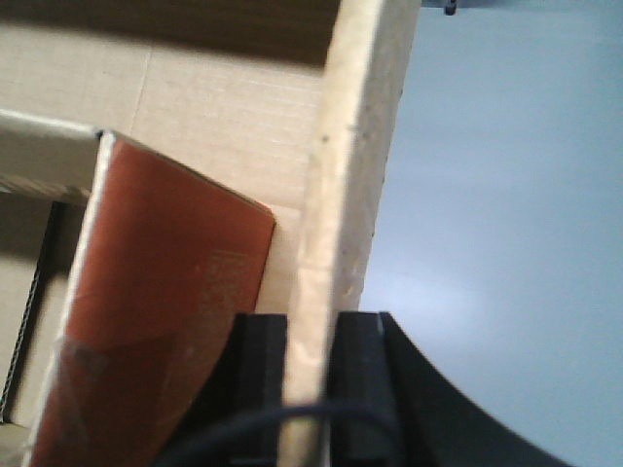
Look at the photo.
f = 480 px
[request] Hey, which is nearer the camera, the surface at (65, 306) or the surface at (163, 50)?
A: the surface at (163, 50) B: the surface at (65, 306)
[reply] B
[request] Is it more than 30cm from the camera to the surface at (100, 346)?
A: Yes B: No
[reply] B
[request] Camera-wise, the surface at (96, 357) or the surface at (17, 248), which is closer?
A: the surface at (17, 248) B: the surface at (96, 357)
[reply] B
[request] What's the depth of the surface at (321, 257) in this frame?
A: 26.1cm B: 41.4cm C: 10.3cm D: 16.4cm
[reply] C
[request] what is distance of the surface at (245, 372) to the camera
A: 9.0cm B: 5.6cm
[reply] A
